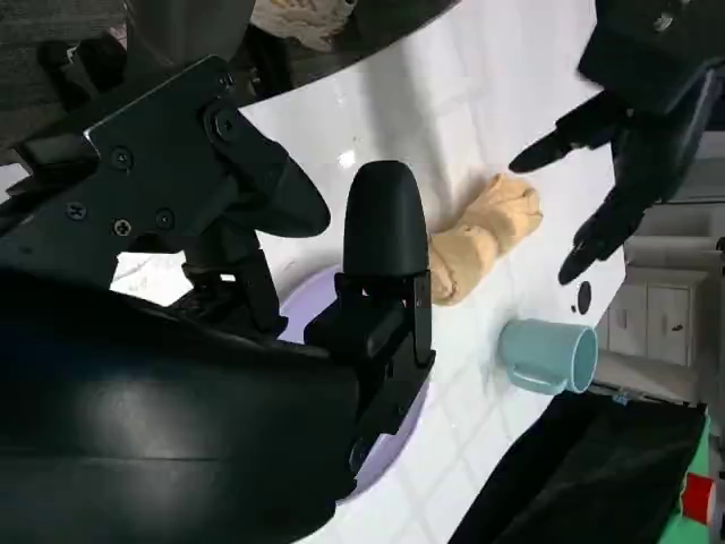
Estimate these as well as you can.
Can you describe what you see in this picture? A black gripper is over a white table with a purple plate, a rolled tan cloth-like item and a light blue mug, while another black gripper reaches in from the side.
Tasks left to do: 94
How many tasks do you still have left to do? 94 tasks
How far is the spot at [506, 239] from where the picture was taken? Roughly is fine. Approximately 18 inches.
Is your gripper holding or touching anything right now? No, my gripper doesn't appear to be holding anything.
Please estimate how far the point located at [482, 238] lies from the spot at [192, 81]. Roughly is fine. Approximately 15 inches.
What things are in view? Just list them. Two black grippers, a purple plate, a rolled tan item, a light blue mug, a white table, black fabric and white drawers.
